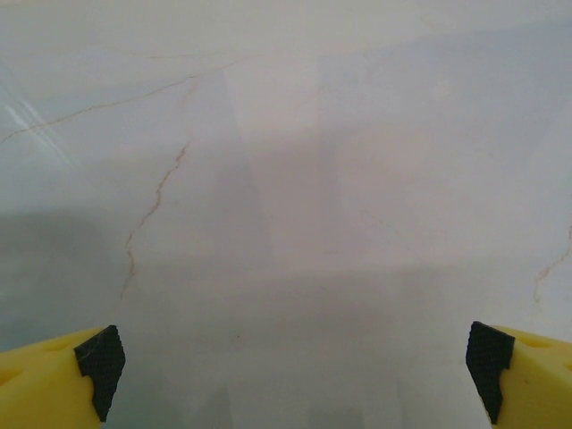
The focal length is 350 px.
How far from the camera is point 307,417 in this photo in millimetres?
128

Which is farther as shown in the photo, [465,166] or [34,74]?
[34,74]

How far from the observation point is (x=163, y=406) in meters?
0.14

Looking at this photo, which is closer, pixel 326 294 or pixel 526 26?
pixel 326 294

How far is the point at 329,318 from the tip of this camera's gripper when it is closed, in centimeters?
5.6

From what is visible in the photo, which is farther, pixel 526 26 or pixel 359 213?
pixel 526 26

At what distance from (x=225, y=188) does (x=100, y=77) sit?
0.15 meters

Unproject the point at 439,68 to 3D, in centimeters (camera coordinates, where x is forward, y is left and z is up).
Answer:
(22.8, -10.0, 9.5)

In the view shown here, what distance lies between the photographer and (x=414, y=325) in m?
0.14

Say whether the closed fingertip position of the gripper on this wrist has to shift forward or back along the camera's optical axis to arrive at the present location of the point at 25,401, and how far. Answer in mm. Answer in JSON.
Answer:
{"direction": "back", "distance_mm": 30}

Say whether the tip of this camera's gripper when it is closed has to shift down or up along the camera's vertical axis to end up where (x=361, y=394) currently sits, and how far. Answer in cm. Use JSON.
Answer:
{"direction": "down", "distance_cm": 3.2}

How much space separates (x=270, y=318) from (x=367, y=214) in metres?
0.07

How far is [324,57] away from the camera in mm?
245

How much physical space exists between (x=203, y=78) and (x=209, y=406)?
20.5cm

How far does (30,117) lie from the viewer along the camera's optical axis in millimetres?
241

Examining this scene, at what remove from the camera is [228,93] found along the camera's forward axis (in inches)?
9.20

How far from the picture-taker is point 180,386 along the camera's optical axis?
13.8cm

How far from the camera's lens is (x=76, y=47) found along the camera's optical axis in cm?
28.5

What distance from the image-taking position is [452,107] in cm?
20.7

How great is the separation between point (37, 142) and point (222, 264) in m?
0.16

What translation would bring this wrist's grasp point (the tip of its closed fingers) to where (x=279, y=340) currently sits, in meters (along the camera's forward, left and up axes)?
(0.050, 0.004, -0.017)

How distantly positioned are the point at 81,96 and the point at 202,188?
0.13 metres

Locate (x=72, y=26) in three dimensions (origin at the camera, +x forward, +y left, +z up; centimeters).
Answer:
(30.6, 18.8, 16.5)

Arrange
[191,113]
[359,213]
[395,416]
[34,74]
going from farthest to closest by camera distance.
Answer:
[34,74], [191,113], [359,213], [395,416]

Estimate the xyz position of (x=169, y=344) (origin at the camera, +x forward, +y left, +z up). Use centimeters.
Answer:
(14.7, 4.9, -5.5)

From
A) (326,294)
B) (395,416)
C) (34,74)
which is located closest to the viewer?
(395,416)

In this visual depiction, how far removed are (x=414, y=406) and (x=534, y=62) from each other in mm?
222
